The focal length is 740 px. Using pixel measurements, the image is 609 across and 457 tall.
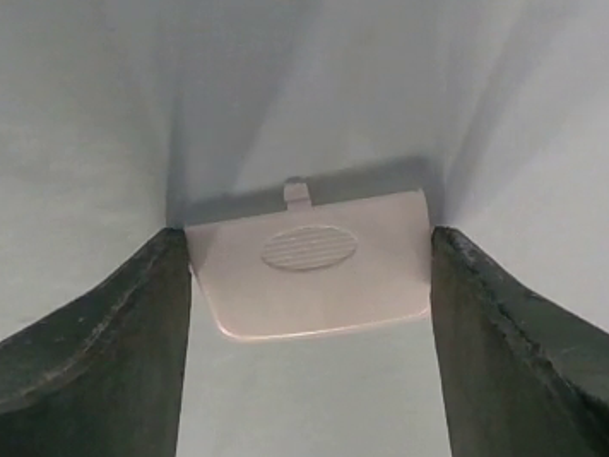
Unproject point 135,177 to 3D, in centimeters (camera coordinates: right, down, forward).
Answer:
(-3.2, -1.0, 13.9)

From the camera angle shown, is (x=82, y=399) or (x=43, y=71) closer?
(x=82, y=399)

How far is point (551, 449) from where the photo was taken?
7.1cm

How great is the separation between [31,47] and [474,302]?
8.0cm

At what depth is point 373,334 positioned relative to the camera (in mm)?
176

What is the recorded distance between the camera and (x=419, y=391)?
0.640 ft

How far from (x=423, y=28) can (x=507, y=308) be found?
49 mm

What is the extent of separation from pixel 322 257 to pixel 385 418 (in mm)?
69

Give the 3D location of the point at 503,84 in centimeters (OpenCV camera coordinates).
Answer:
(3.5, -2.6, 12.8)

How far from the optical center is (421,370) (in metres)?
0.189

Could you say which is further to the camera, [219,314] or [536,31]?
[219,314]

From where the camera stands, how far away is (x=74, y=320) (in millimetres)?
97

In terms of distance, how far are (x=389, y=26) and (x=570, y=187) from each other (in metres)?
0.054

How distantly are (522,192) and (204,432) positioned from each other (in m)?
0.108

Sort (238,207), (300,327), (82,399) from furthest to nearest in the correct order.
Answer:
(300,327)
(238,207)
(82,399)

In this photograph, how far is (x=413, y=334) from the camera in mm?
178

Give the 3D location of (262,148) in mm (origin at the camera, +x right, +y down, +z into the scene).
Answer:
(-8, -15, 136)

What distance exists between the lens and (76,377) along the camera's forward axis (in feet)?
0.252

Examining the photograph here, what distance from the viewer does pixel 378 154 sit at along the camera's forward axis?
13.8 cm

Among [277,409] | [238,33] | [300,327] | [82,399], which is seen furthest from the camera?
[277,409]

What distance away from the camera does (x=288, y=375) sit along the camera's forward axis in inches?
7.35

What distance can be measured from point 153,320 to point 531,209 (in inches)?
3.28

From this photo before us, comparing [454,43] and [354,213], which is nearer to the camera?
[454,43]
